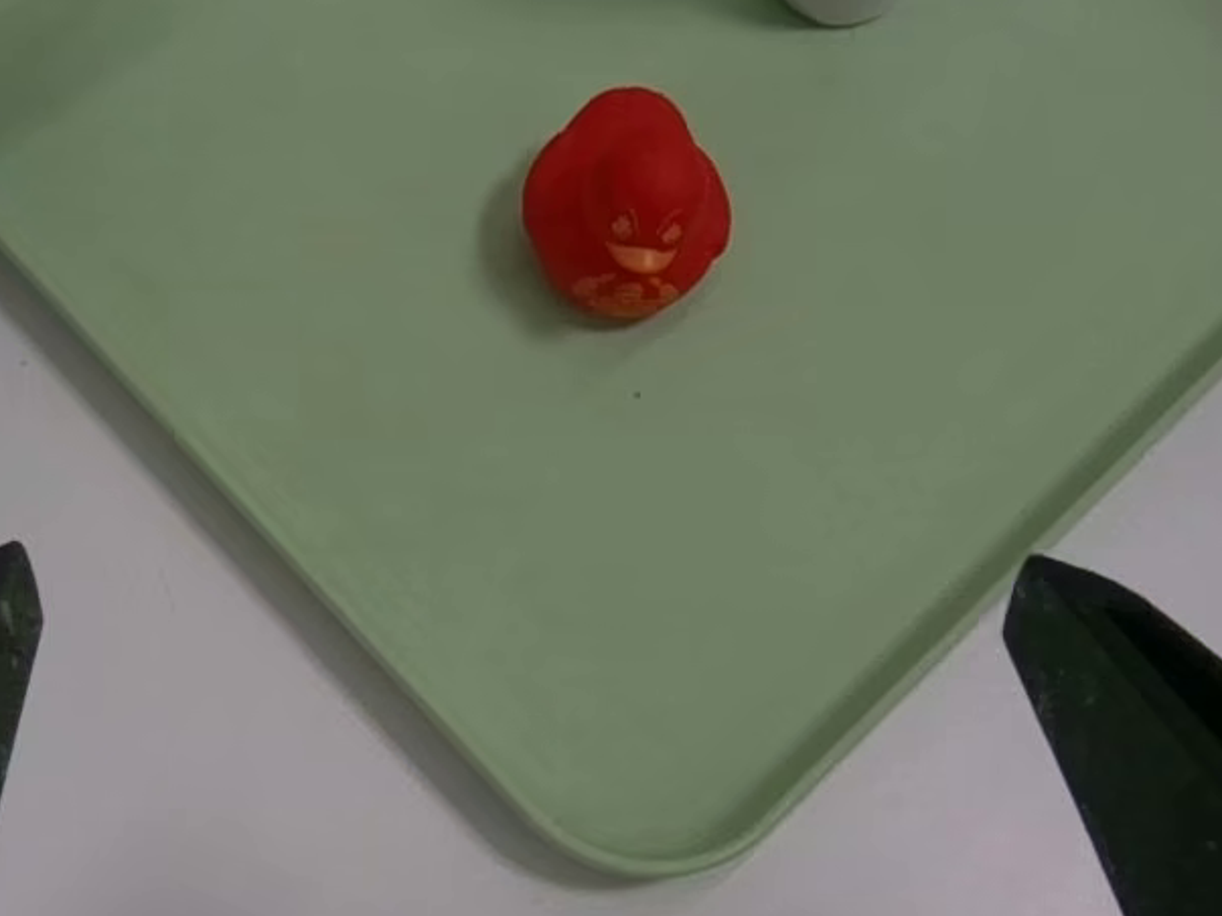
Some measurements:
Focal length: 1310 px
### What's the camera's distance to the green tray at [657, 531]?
11.3 in

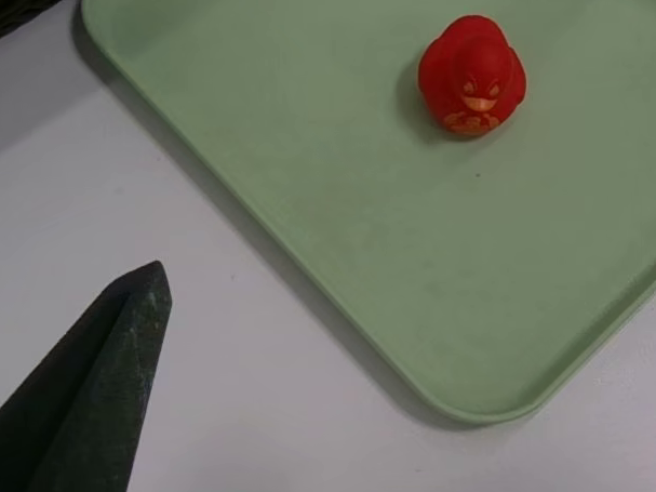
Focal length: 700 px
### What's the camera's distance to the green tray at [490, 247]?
11.6 in

